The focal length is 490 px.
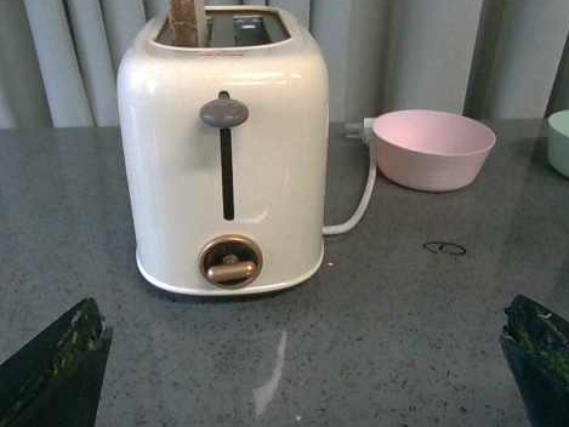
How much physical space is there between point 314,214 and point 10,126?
486 mm

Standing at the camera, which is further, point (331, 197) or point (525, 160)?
point (525, 160)

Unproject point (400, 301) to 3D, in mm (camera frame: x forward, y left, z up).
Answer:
(336, -79, -60)

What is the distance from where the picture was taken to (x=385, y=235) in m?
0.405

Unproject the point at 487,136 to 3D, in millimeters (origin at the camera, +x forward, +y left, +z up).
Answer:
(483, -197, 75)

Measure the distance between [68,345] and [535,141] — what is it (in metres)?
0.623

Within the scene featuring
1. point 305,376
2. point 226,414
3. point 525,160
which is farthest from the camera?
point 525,160

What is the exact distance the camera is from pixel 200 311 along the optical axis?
319mm

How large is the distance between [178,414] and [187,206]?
0.111m

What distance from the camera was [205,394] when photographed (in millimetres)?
263

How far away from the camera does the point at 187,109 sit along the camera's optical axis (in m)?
0.247

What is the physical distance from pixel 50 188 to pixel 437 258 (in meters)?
0.360

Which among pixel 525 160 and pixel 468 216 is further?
pixel 525 160

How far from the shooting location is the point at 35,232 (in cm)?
39.4

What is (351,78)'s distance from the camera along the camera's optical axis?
61.8 centimetres

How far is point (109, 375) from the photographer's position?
0.885ft

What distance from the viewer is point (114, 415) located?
0.814 ft

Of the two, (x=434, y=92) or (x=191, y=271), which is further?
(x=434, y=92)

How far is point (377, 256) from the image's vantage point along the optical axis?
37.9 cm

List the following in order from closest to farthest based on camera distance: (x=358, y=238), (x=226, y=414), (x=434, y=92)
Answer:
(x=226, y=414) → (x=358, y=238) → (x=434, y=92)

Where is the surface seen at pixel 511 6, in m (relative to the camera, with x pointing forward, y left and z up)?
(0.593, -0.273, 0.250)

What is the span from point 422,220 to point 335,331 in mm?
164

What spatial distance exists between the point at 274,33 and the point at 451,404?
10.09 inches
